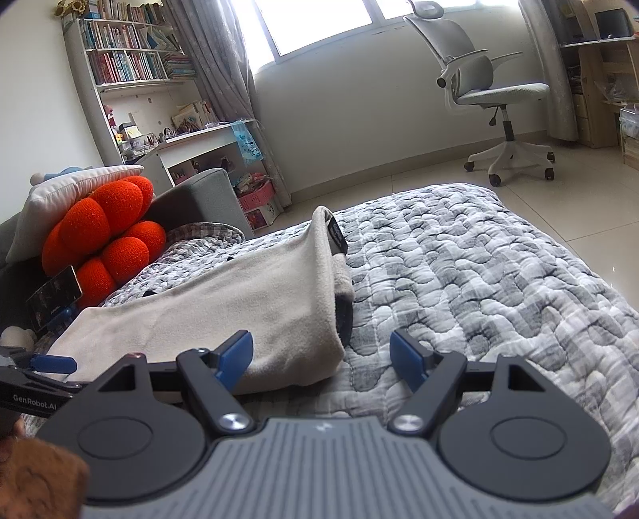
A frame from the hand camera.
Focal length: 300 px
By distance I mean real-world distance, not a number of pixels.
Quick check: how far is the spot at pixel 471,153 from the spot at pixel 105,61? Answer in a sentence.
I get 2402 mm.
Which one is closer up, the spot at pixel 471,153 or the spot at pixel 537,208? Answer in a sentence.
The spot at pixel 537,208 is closer.
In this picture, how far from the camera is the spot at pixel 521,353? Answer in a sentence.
The camera is 115 mm from the spot at pixel 521,353.
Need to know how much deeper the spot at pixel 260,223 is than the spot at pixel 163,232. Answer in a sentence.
It's 1330 mm deeper.
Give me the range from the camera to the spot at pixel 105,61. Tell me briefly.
About 1007 mm from the camera.
